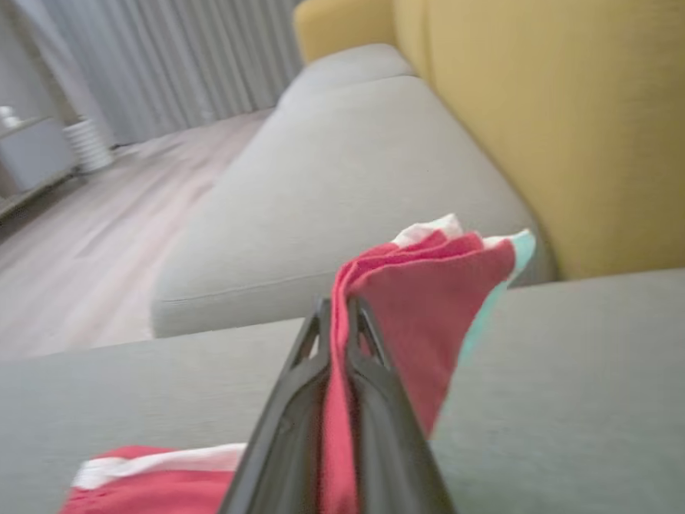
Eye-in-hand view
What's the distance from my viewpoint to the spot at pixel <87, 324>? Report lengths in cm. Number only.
115.7

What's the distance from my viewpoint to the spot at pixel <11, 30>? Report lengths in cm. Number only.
267.0

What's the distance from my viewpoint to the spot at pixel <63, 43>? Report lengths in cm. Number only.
315.1

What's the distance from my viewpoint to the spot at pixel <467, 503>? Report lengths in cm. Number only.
18.6

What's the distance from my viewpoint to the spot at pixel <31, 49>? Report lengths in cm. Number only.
258.7

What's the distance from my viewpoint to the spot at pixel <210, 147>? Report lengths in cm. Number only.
267.1

